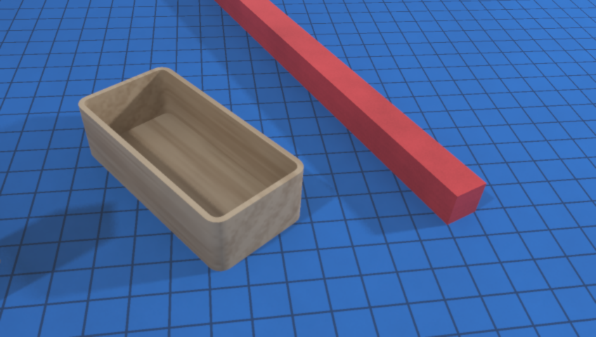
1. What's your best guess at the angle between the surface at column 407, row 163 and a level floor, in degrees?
90
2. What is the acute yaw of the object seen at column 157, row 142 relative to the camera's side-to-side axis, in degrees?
45
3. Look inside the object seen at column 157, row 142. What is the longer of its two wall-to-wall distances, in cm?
9.9
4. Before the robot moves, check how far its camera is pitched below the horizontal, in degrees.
42
